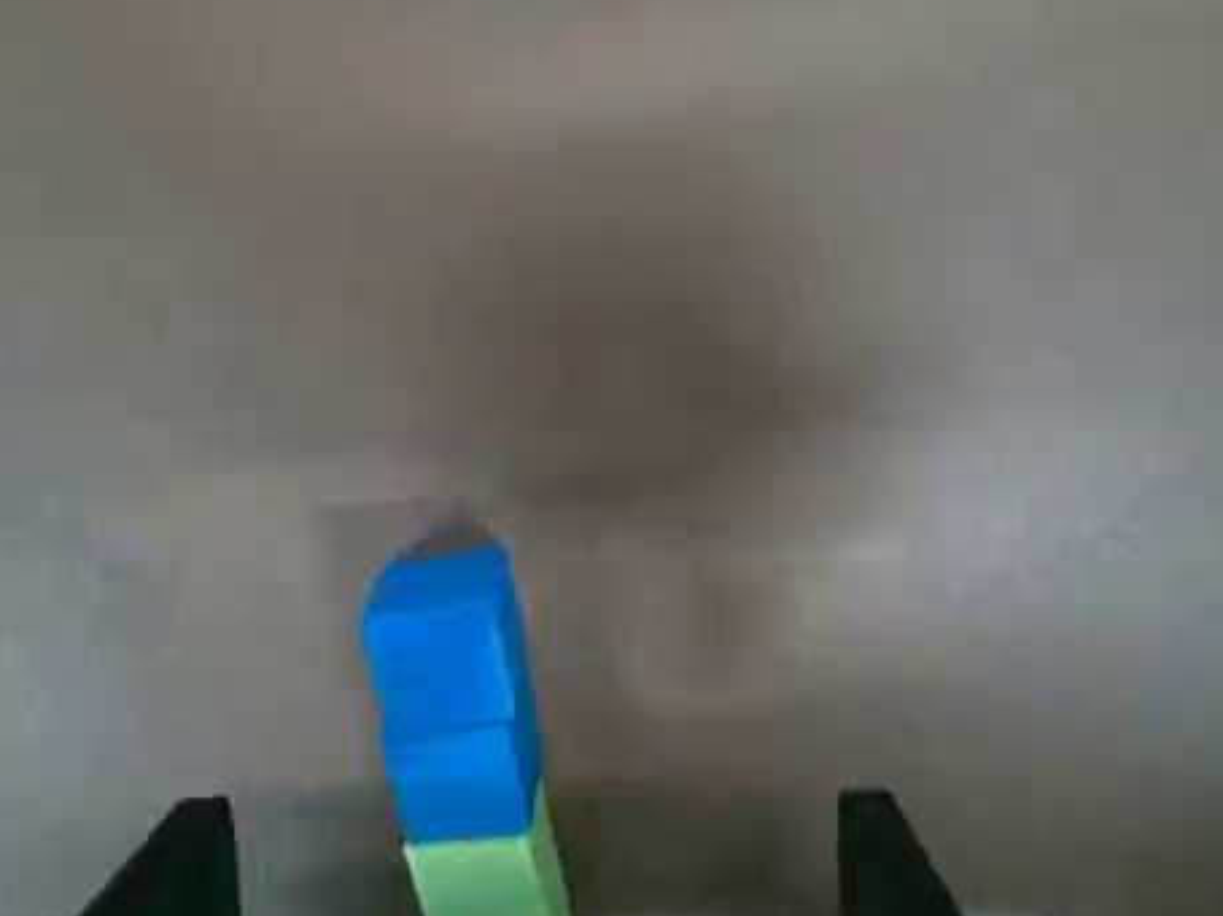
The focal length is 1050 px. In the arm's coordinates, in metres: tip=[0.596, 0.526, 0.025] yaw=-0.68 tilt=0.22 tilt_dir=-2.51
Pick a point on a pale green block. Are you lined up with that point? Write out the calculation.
Pale green block: at (497, 903)
Where the gripper would land: (547, 800)
Gap right in the picture ~ -0.006 m
Gap up in the picture ~ -0.010 m
Picture right, in the arm's axes = (cos(yaw), sin(yaw)) = (cos(-0.68), sin(-0.68)) = (0.778, -0.629)
Picture up, in the arm's axes = (-sin(yaw), cos(yaw)) = (0.629, 0.778)
Move = gap right * picture right + gap up * picture up = -0.006 * (0.778, -0.629) + (-0.010) * (0.629, 0.778) = (-0.011, -0.004) m
Goal = tip + move = (0.596, 0.526) + (-0.011, -0.004) = (0.585, 0.522) m
Distance to move = sqrt((-0.011)**2 + (-0.004)**2) = 0.012 m
Lined up (within 0.02 m)? 0.012 < 0.02, so yes
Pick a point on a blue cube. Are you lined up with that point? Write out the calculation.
Blue cube: at (443, 620)
Where the gripper would land: (547, 800)
Gap right in the picture ~ -0.012 m
Gap up in the picture ~ 0.034 m
Picture right, in the arm's axes = (cos(yaw), sin(yaw)) = (cos(-0.68), sin(-0.68)) = (0.778, -0.629)
Picture up, in the arm's axes = (-sin(yaw), cos(yaw)) = (0.629, 0.778)
Move = gap right * picture right + gap up * picture up = -0.012 * (0.778, -0.629) + 0.034 * (0.629, 0.778) = (0.012, 0.034) m
Goal = tip + move = (0.596, 0.526) + (0.012, 0.034) = (0.608, 0.560) m
Distance to move = sqrt(0.012**2 + 0.034**2) = 0.036 m
Lined up (within 0.02 m)? 0.036 >= 0.02, so no
